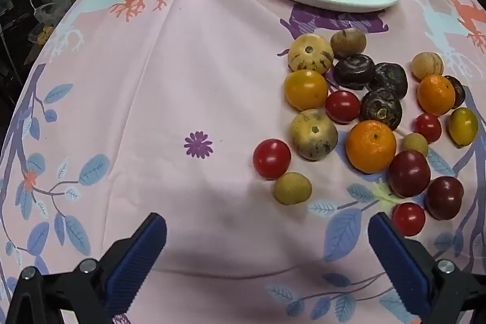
Of the red tomato @ (271, 155) and the cloth @ (151, 95), the more remote from the camera is the cloth.
The estimated width of the red tomato @ (271, 155) is 3.0 centimetres.
